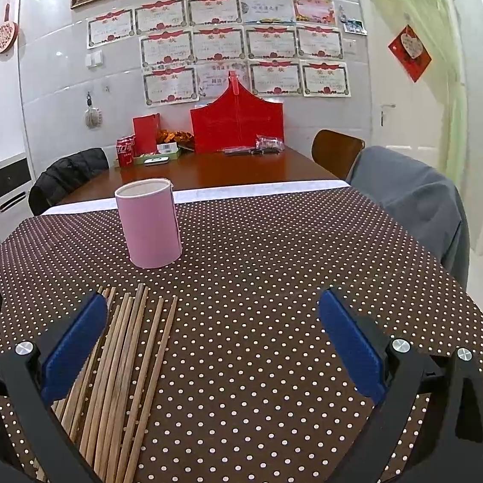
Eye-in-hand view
Input: To grasp the holder, what opening width is needed, in m? Number only.
Output: 0.078
Input: Actual length of the holder, please. [m] Number only.
Output: 0.136
Input: Which is closer to where the photo was taken from, the holder or the grey cover?
Output: holder
Input: what is distance of the chopsticks to the camera
[m] Number only.
Output: 0.208
